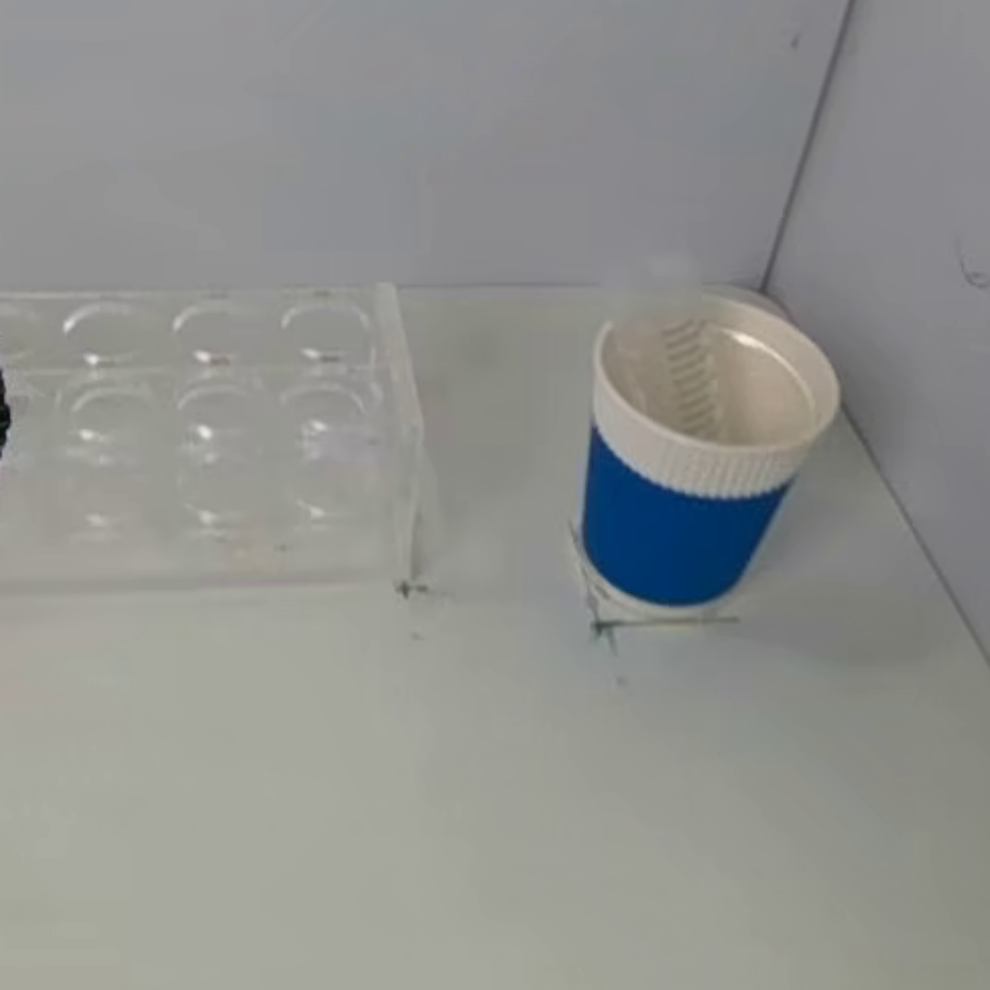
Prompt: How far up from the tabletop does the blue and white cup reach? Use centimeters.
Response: 8.6

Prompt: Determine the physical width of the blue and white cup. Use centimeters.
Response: 6.4

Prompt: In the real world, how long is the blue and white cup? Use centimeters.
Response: 10.6

